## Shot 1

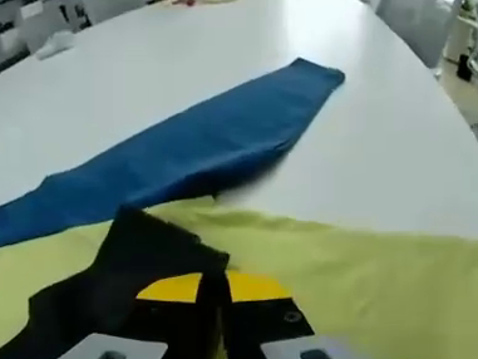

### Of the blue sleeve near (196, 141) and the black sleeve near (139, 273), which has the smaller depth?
The black sleeve.

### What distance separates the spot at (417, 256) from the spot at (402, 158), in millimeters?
~102 millimetres.

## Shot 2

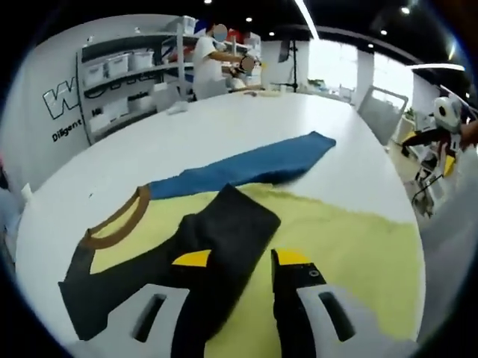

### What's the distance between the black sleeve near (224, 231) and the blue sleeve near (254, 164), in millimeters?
~150 millimetres.

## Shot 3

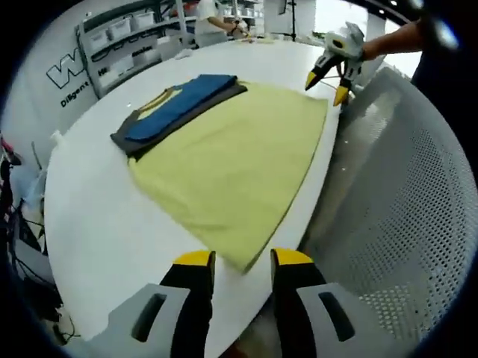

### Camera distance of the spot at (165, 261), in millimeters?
~136 millimetres.

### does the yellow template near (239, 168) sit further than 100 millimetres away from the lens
Yes.

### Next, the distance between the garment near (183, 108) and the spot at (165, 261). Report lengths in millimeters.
~285 millimetres.

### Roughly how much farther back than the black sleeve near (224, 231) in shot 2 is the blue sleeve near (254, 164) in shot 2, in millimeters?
~120 millimetres.

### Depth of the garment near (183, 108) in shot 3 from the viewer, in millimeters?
~293 millimetres.

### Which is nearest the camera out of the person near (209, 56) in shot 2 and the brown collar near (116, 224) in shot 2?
The brown collar.

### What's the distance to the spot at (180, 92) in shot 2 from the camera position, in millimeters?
~2012 millimetres.

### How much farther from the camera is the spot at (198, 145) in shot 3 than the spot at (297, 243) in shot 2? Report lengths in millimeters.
81 millimetres.

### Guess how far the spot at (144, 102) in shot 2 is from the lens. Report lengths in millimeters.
~1652 millimetres.

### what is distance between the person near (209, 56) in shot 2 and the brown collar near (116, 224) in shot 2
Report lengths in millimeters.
~1507 millimetres.

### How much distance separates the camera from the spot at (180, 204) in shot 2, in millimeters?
~201 millimetres.

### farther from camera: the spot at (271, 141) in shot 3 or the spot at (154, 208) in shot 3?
The spot at (271, 141) in shot 3.

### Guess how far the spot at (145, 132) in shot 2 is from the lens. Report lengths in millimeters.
~519 millimetres.

